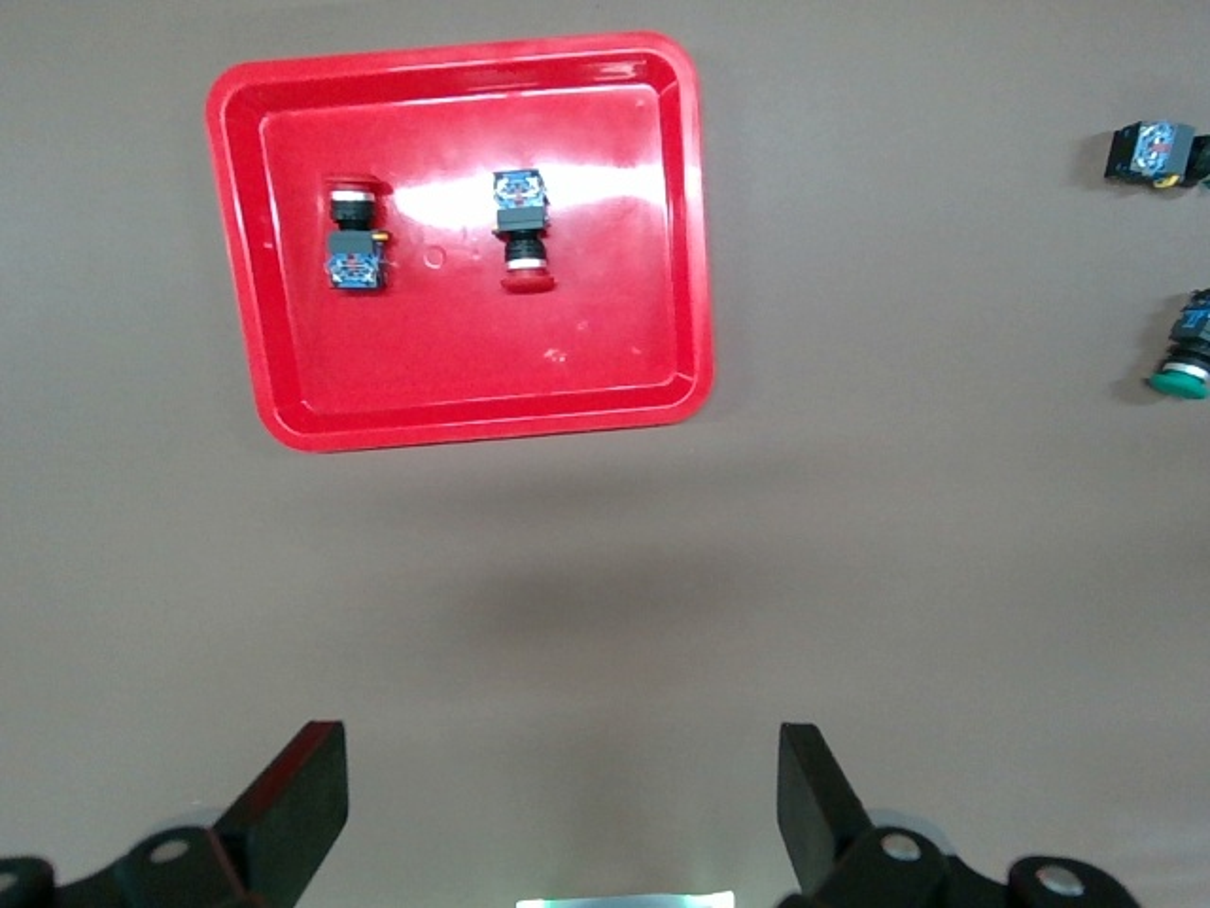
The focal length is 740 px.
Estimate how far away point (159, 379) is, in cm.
54.7
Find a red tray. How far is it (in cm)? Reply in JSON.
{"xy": [263, 377], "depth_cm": 52.0}
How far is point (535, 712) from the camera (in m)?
0.612
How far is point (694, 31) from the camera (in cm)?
50.5
